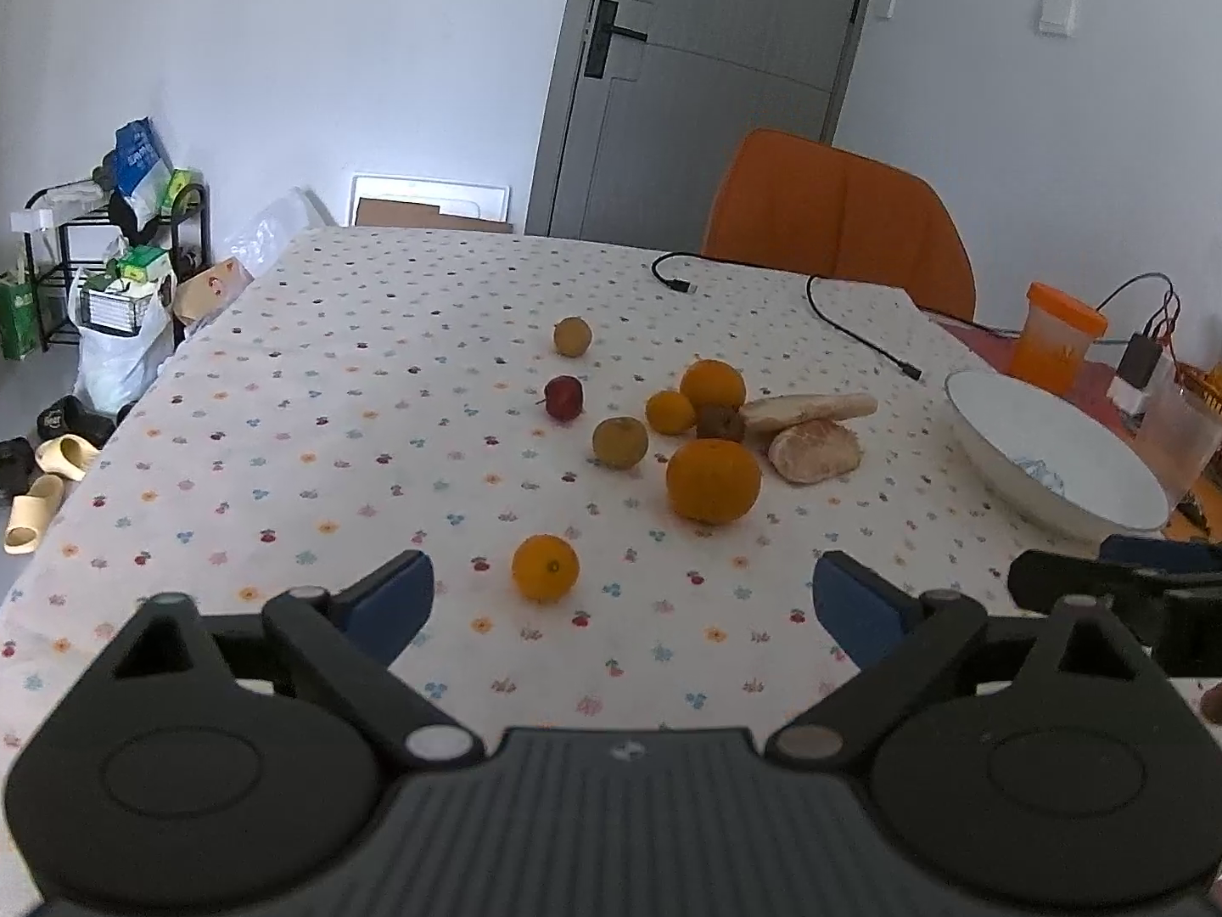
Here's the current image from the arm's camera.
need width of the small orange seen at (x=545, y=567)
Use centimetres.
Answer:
2.4 centimetres.
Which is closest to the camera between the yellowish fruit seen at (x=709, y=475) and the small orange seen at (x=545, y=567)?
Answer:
The small orange.
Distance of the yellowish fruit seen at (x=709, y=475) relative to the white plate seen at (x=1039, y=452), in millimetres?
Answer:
324 millimetres.
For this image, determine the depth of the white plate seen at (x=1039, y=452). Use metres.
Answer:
0.421 metres.
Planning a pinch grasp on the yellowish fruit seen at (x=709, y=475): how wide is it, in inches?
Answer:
1.7 inches.
